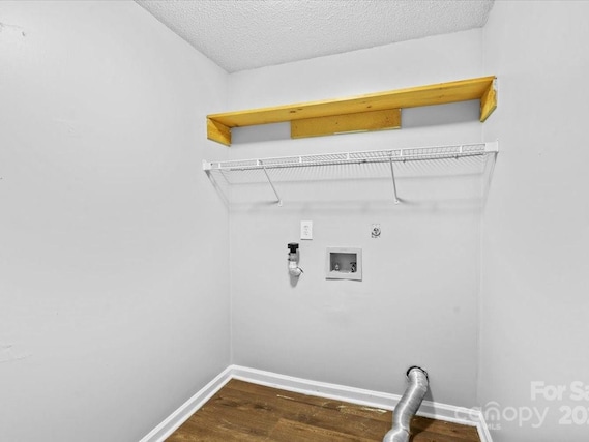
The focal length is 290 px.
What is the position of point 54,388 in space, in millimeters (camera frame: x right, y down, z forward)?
(-948, 664, 1182)

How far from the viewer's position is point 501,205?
1305mm

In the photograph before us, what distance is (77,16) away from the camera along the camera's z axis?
49.6 inches

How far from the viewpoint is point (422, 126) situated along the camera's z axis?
178 cm

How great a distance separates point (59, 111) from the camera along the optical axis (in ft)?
3.95

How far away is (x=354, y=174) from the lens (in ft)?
6.30

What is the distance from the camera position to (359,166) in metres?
1.90

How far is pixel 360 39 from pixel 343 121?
1.63 ft

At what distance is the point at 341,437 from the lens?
1623mm

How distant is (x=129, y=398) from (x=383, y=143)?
2023 millimetres

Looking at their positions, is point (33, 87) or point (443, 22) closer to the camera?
point (33, 87)

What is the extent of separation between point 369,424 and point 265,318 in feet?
3.13

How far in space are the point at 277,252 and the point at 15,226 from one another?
4.58 feet

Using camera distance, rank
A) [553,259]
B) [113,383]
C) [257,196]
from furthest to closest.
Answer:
[257,196]
[113,383]
[553,259]

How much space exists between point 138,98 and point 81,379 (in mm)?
1346

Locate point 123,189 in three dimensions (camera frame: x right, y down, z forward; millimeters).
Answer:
(-839, -153, 1456)

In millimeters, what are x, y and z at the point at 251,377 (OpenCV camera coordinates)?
(-328, 1194, 2215)

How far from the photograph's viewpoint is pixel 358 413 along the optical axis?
182cm

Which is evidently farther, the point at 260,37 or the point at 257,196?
the point at 257,196

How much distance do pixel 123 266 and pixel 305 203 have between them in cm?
115

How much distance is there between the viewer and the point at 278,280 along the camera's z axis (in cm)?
215

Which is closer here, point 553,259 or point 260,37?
point 553,259

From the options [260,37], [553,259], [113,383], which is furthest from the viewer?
[260,37]
